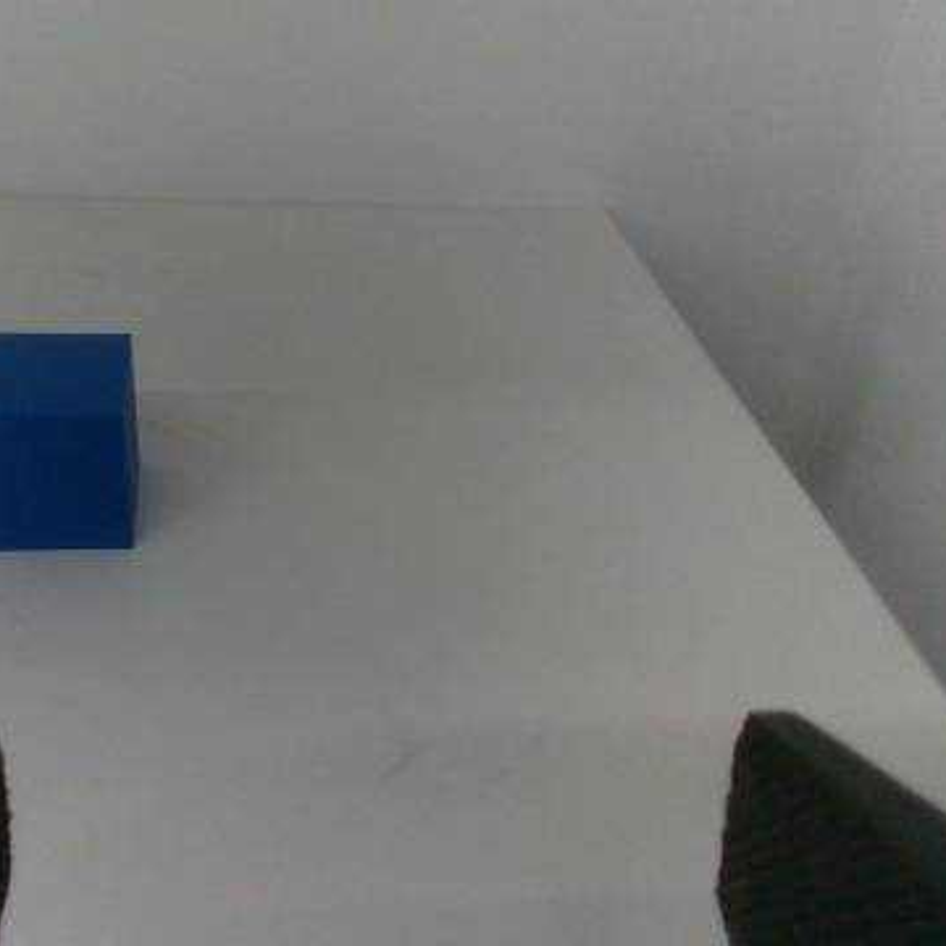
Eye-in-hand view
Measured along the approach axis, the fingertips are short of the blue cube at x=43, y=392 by 24.8 centimetres.
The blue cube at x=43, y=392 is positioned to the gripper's left.
